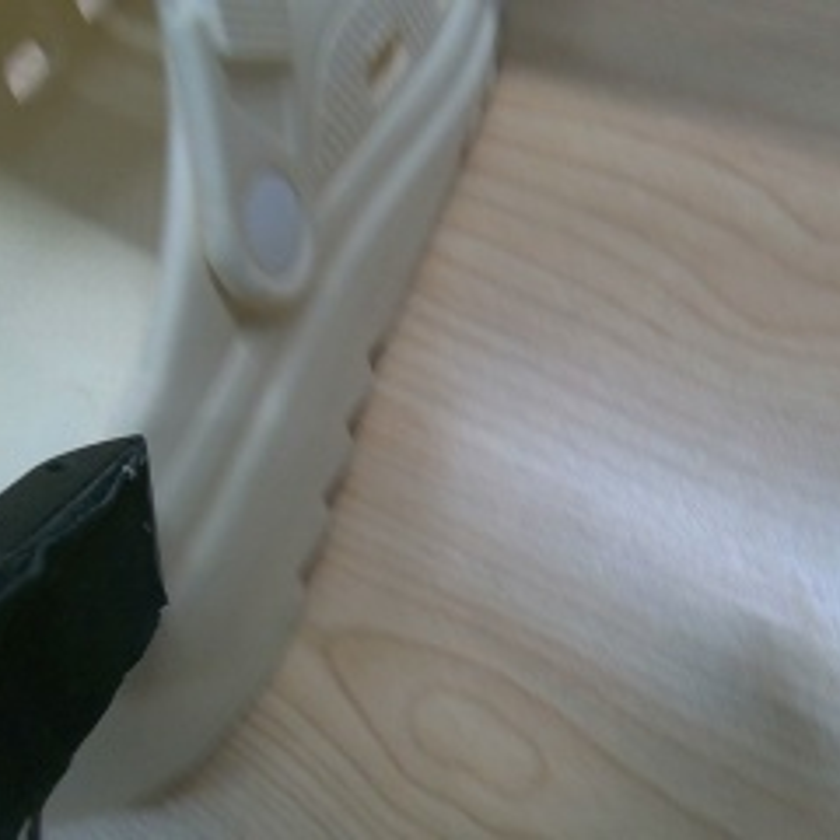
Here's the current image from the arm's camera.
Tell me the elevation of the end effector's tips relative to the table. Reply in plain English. To bring its tips level with the table, the hand must descend 3.6 cm.
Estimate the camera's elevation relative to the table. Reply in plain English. The lens's height over the table is 14.0 cm.
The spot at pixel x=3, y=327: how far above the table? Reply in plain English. Relative to the table, the height of the spot at pixel x=3, y=327 is 0.0 cm.
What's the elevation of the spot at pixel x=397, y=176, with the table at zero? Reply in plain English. The spot at pixel x=397, y=176 is 1.8 cm above the table.
